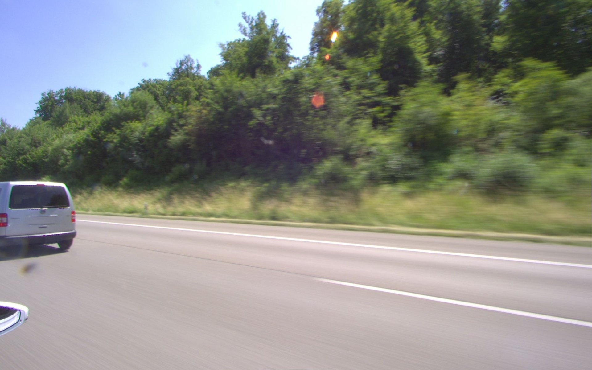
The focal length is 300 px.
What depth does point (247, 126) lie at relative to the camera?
27.3 m

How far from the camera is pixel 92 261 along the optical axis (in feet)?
22.5

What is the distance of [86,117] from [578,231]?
8487 centimetres

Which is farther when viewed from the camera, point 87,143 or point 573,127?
point 87,143

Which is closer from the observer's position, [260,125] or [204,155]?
[260,125]

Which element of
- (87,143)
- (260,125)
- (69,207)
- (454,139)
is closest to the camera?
(69,207)

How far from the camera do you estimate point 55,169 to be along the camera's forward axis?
1957 inches

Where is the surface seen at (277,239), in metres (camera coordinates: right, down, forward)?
(-0.63, 1.61, 10.35)

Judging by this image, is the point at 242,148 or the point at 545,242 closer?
the point at 545,242

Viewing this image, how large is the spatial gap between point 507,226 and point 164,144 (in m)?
30.7

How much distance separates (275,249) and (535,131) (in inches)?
760

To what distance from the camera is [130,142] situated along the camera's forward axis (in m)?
36.7

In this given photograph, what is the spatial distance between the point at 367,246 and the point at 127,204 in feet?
81.0

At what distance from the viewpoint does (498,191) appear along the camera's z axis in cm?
1426

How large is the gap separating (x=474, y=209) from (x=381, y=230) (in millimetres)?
4905

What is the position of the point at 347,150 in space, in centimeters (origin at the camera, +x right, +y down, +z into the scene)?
(378, -291, 2255)

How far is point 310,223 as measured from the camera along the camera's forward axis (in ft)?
51.8

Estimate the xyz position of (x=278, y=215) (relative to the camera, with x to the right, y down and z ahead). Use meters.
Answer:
(-1.05, 1.37, 17.72)

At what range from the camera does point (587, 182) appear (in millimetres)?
13006

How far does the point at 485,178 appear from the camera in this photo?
14505mm

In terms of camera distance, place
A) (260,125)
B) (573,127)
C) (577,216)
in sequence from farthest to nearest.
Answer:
(260,125), (573,127), (577,216)

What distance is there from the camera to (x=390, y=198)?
53.3 feet

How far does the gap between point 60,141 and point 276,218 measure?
46.4 m
